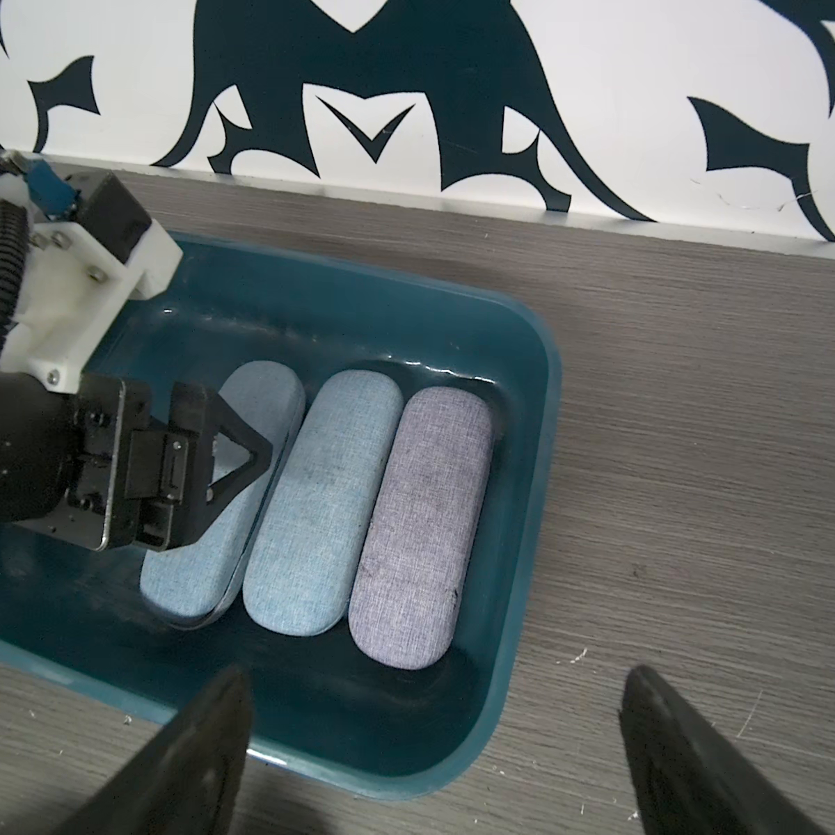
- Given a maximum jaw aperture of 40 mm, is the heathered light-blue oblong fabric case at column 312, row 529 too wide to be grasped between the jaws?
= Yes.
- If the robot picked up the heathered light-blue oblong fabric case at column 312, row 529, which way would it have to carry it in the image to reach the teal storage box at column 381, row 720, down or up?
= down
